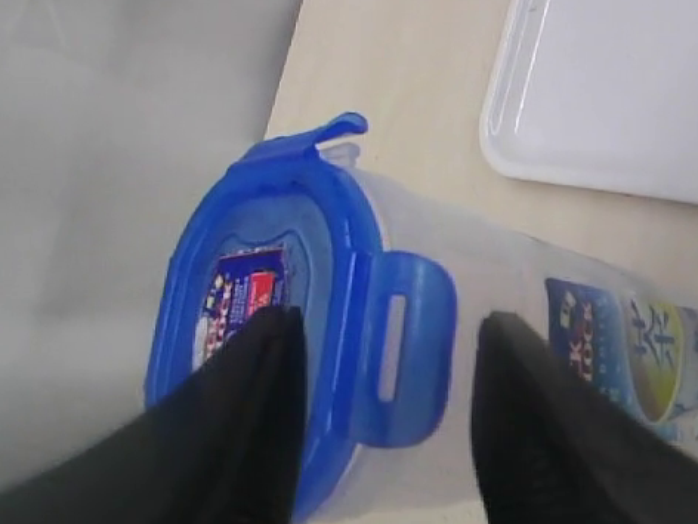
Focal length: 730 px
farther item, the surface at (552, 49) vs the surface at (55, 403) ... the surface at (55, 403)
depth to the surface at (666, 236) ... 28.1 centimeters
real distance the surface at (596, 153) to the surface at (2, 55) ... 38.9 centimeters
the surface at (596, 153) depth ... 31.3 centimeters
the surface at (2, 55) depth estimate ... 48.8 centimeters
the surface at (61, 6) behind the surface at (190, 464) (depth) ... 42.2 centimeters
